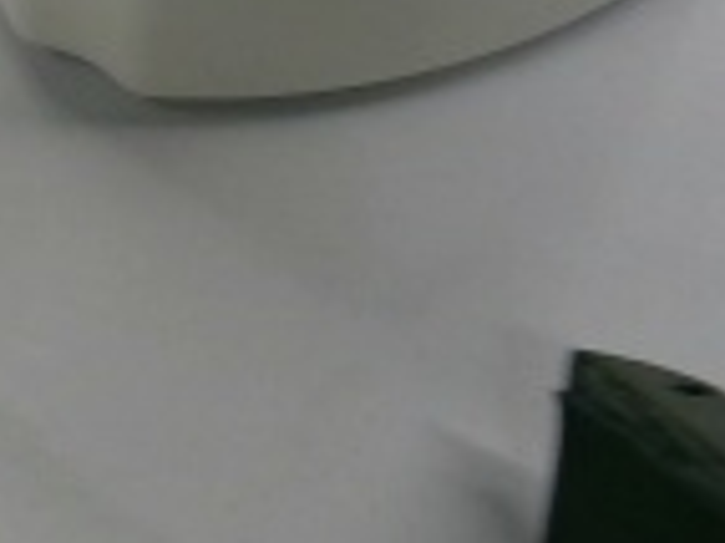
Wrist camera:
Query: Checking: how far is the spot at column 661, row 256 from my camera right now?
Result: 13.2 cm
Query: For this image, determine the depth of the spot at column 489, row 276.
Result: 12.7 cm
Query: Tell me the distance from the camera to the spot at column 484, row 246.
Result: 12.9 cm
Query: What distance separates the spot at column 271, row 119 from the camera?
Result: 13.3 cm
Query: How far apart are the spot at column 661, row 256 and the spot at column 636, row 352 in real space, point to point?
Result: 1.3 cm
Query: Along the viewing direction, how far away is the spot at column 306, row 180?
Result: 12.9 cm
